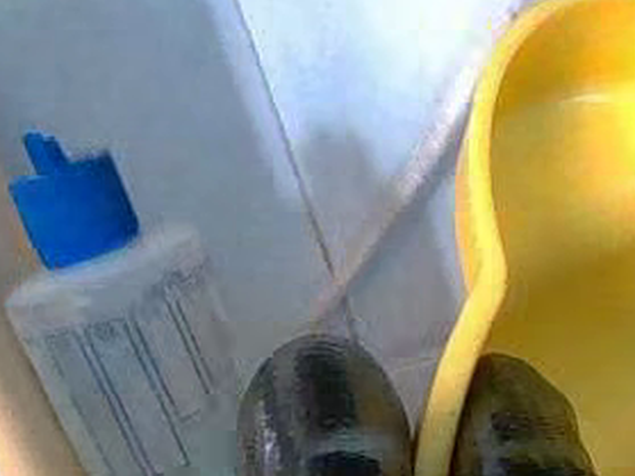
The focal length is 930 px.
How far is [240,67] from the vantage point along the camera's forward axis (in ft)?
1.431

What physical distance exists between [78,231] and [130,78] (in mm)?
182

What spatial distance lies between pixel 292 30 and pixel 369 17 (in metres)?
0.036

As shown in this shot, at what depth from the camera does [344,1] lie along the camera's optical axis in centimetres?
43.6

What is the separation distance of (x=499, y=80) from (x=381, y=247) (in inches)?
12.69

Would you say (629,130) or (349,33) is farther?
(349,33)

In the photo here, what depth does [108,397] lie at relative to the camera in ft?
0.845

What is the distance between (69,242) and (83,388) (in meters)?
0.041

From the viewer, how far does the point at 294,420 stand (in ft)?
0.258

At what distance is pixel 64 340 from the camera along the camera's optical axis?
0.836 ft

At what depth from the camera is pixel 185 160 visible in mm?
440

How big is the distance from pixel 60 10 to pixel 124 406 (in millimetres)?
229

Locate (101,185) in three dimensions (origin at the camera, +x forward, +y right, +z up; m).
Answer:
(0.267, -0.061, 0.014)

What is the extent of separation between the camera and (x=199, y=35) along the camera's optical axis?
432 millimetres

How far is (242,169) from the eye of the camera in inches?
17.46

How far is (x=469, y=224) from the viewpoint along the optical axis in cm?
11.0

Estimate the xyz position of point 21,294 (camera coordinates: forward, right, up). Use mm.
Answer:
(264, -84, -17)

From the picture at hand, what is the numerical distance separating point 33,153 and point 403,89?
0.221 metres

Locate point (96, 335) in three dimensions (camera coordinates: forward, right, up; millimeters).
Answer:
(254, -60, -27)
